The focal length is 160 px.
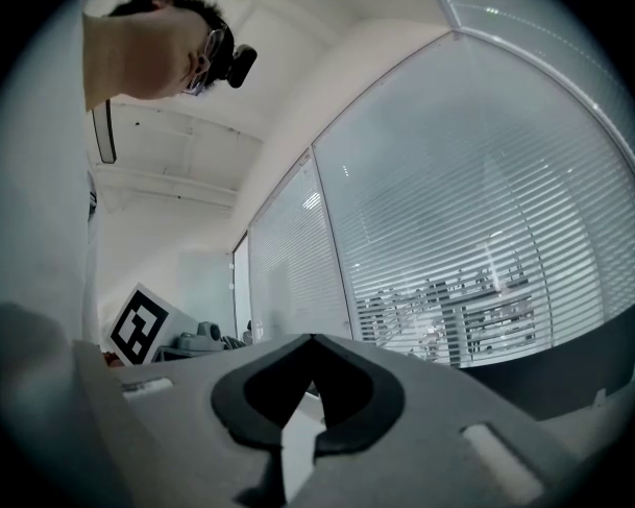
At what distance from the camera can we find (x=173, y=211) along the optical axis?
6.520 feet

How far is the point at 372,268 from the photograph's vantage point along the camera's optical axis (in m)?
0.598

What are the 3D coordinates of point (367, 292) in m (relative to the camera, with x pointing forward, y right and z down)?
(0.604, 0.200, 0.154)

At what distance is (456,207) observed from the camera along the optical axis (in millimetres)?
386

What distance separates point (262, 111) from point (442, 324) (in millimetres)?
2583

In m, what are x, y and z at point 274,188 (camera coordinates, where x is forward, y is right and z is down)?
(1.338, -0.386, -0.596)

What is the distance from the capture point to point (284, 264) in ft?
3.559

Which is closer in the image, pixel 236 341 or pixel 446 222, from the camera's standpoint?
pixel 446 222

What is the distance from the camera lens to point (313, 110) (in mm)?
1028

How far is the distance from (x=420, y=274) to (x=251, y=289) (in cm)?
146.7

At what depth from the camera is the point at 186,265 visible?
1908 mm

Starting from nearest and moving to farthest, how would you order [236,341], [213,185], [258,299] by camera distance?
[236,341], [258,299], [213,185]

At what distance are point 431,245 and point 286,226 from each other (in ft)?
2.988

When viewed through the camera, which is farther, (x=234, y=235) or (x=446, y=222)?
(x=234, y=235)

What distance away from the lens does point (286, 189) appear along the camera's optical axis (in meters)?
1.183

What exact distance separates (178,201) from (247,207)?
147.2 cm

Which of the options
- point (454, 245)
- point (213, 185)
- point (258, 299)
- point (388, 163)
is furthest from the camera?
point (213, 185)

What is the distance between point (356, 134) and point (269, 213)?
3.111 feet

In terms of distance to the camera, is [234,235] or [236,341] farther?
[234,235]

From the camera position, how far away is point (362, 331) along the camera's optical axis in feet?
1.952

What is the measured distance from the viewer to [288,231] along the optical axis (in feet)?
3.557

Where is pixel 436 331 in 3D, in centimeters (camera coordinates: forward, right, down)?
(39.8, 37.4, 24.2)

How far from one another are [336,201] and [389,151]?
0.340 metres
